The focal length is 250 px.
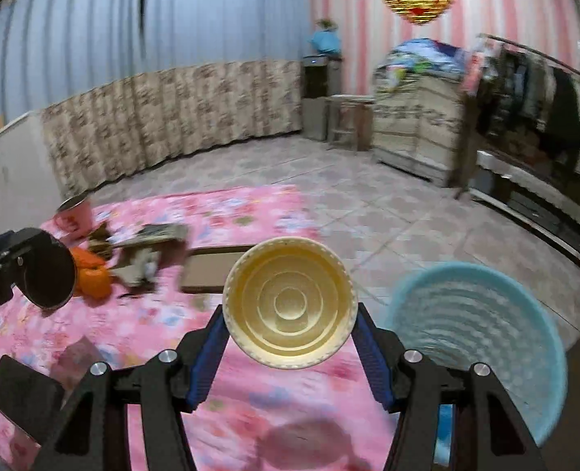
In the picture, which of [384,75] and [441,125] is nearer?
[441,125]

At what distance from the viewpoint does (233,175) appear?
6.096ft

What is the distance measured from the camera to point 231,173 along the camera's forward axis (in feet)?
6.214

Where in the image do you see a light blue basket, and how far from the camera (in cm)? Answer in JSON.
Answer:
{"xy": [480, 329], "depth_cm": 26.8}

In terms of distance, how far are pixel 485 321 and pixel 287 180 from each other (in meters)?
1.585

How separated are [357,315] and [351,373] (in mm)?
121

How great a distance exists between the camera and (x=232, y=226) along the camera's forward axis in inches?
14.93

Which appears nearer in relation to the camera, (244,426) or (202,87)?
(244,426)

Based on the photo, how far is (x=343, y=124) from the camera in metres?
2.515

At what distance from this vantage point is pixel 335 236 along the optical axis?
3.871 ft

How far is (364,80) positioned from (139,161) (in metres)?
2.429

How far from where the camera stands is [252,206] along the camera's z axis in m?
0.432

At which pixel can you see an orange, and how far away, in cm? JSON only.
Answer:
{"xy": [93, 278], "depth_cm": 23.6}

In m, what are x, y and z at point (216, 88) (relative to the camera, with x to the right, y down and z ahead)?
(-0.744, -1.496, 2.169)

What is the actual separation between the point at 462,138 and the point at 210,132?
2.368m

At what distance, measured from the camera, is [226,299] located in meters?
0.103

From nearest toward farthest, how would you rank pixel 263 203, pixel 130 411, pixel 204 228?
pixel 130 411 → pixel 204 228 → pixel 263 203

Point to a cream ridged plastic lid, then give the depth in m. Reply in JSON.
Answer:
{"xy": [288, 276], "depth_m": 0.117}

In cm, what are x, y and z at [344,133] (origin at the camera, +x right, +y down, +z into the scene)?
(57.7, -108.5, 248.2)

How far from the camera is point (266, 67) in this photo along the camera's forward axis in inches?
91.47
